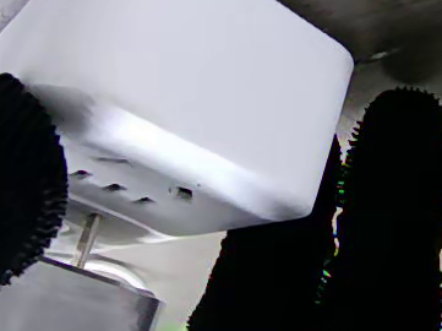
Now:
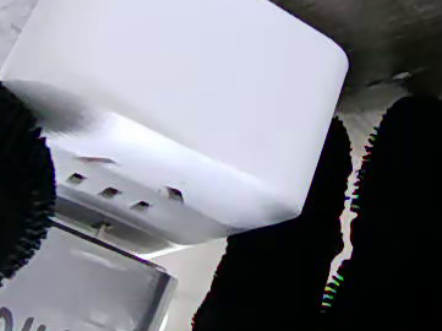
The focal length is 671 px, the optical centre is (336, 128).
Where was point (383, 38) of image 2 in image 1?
[360, 17]
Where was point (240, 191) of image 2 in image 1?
moved
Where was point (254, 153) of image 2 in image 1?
moved
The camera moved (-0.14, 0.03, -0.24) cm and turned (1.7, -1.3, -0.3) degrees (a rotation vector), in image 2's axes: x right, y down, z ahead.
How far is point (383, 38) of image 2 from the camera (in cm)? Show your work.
Match in image 1: (360, 17)
Lens distortion: small
Corrected for the turn = (360, 17) rotated by (-1.7, 1.3, 0.3) degrees = (376, 37)
Parallax in x = 376 - 383 = -7 px, too small to triangulate
Depth by eye ≈ 10.8 cm
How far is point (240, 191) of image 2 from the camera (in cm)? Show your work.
Match in image 1: it moved, so can't triangulate
Depth by eye ≈ 9.3 cm
